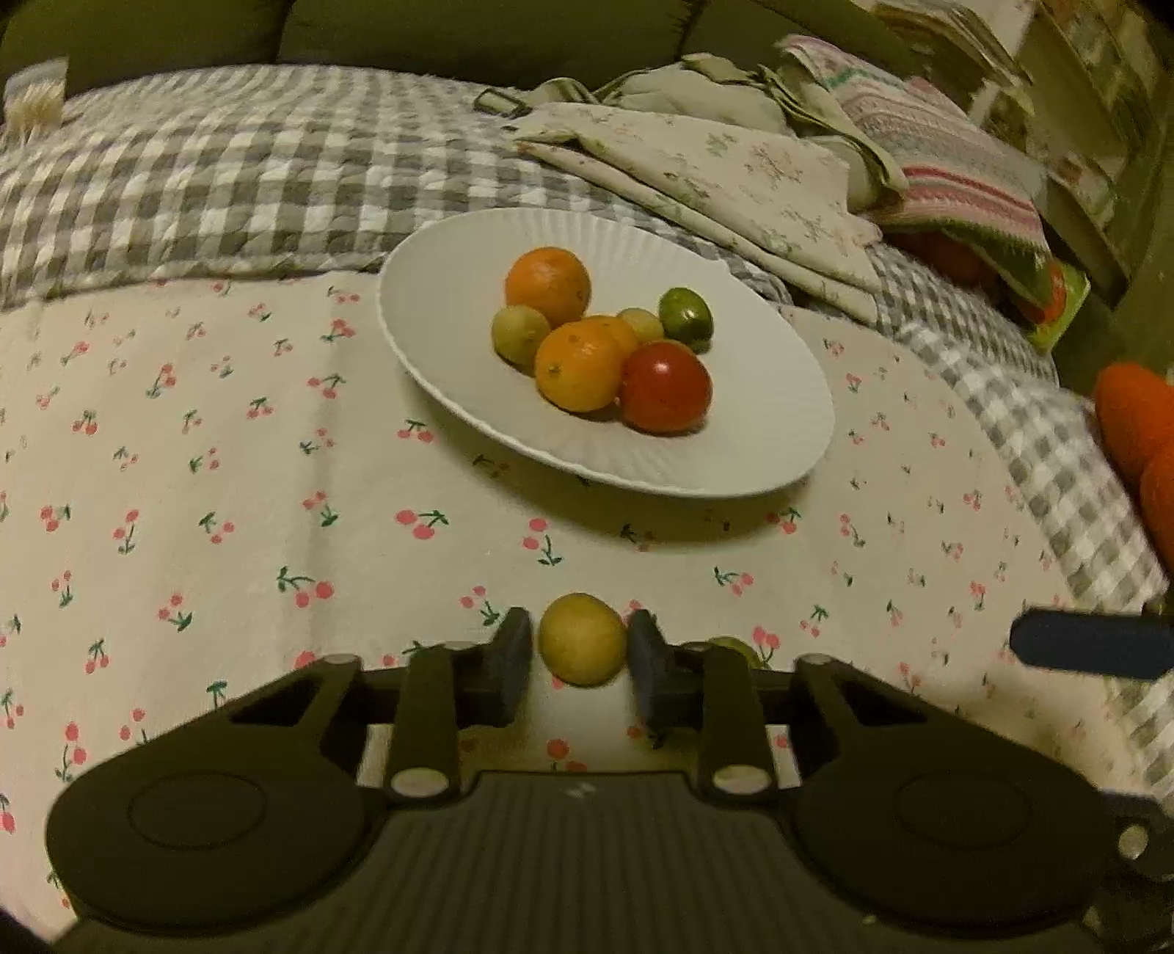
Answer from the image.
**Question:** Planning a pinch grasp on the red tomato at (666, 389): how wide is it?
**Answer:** about 3.7 centimetres

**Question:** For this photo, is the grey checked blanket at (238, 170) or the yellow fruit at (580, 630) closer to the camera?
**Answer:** the yellow fruit

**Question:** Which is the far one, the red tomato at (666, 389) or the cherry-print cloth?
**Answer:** the red tomato

